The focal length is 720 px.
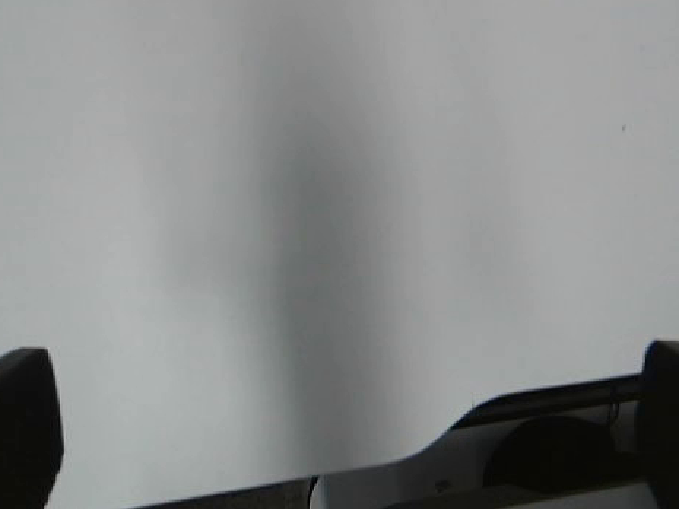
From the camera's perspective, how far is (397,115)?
1.107 feet

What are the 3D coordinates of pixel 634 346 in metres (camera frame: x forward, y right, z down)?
(0.356, 0.144, 0.045)

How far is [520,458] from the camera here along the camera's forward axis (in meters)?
0.702

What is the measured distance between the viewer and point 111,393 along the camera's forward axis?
326 mm

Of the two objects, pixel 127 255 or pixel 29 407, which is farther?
pixel 127 255

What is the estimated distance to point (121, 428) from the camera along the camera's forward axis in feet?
1.074

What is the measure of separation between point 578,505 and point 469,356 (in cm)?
30.3

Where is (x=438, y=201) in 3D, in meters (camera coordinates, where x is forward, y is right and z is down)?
(0.341, 0.047, -0.025)

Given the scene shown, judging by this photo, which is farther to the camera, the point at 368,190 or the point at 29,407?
the point at 368,190

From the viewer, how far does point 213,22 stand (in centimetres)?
32.6

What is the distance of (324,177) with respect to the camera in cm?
33.5

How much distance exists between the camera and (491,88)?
342 millimetres

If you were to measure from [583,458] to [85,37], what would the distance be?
59.6cm

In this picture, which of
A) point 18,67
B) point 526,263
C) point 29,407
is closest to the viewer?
point 29,407

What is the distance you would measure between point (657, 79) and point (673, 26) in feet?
0.090

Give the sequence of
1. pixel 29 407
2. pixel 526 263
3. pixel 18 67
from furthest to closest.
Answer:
1. pixel 526 263
2. pixel 18 67
3. pixel 29 407

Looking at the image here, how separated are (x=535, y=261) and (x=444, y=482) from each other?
0.425m

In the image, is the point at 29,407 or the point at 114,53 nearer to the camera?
the point at 29,407

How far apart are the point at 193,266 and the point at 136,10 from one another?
0.118 metres

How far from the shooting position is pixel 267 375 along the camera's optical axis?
13.16 inches

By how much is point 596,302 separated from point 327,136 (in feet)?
0.504

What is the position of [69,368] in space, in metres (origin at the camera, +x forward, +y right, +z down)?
(0.324, -0.119, 0.050)

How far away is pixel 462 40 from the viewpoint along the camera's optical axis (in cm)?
33.9
